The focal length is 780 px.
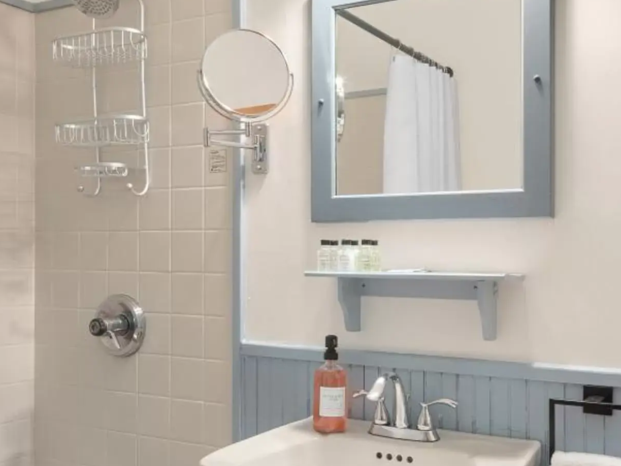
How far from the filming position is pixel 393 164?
71.2 inches

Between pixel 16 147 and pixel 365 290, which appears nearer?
pixel 365 290

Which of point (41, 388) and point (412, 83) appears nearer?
point (412, 83)

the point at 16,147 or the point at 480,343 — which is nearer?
the point at 480,343

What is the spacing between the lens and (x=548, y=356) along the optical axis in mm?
1597

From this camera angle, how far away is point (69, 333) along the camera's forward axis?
2305mm

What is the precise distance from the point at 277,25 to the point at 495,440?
1.13 m

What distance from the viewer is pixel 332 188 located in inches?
73.8

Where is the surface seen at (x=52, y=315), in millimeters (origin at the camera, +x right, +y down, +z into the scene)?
(-769, 252, 2348)

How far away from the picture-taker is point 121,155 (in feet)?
7.42

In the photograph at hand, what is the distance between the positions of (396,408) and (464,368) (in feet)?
0.57

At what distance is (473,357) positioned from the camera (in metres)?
1.68

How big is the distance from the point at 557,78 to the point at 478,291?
465 mm

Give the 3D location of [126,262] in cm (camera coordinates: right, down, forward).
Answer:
(-51, 9, 221)

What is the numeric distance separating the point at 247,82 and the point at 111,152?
55cm

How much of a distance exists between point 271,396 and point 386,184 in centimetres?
60

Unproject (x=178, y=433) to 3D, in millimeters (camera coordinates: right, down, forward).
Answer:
(-359, 547, 2073)

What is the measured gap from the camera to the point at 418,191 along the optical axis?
177 cm

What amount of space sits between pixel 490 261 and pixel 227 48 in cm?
82

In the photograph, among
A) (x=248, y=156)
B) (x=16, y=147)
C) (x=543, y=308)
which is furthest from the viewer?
(x=16, y=147)

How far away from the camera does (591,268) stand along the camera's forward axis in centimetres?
157

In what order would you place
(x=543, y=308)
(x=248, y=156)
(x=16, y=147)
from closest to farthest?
(x=543, y=308)
(x=248, y=156)
(x=16, y=147)

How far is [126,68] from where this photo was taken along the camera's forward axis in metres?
2.27
